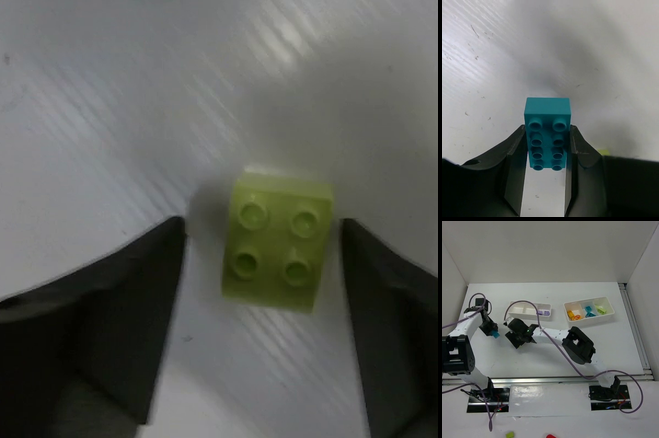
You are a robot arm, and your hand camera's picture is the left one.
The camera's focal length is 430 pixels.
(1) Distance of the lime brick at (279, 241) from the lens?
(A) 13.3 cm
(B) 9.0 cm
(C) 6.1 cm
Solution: A
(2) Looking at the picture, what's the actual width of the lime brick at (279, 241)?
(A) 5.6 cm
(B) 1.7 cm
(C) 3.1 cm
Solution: C
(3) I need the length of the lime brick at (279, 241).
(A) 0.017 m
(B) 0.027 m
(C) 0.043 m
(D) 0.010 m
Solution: C
